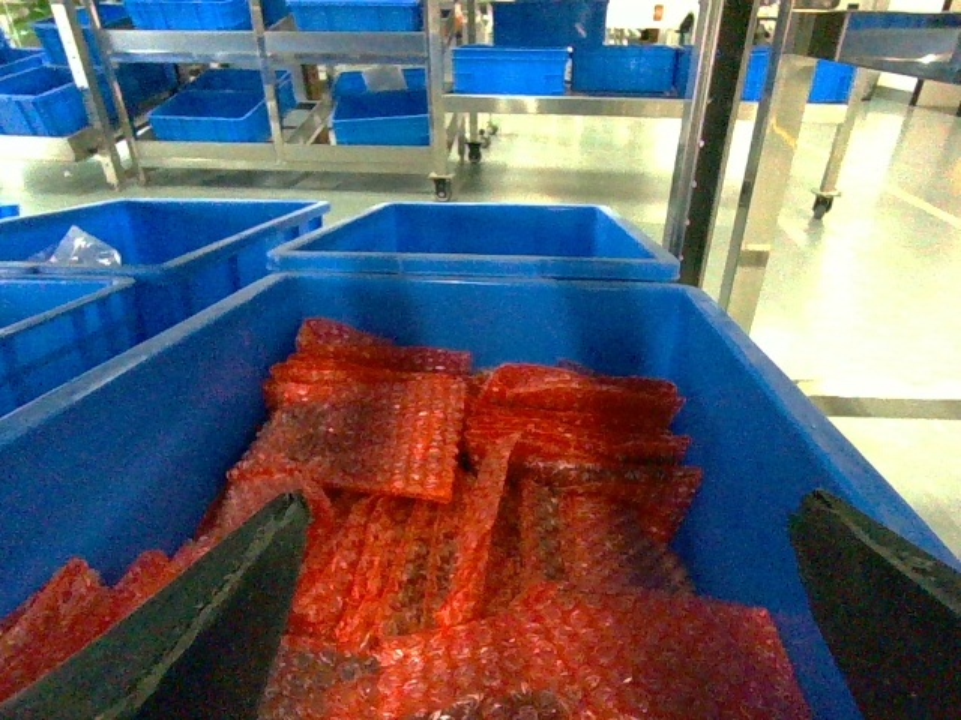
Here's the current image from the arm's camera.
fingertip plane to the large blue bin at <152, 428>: 0.180 meters
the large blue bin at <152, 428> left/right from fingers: left: 0.192 meters
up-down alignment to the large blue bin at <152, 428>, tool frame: down: 0.115 meters
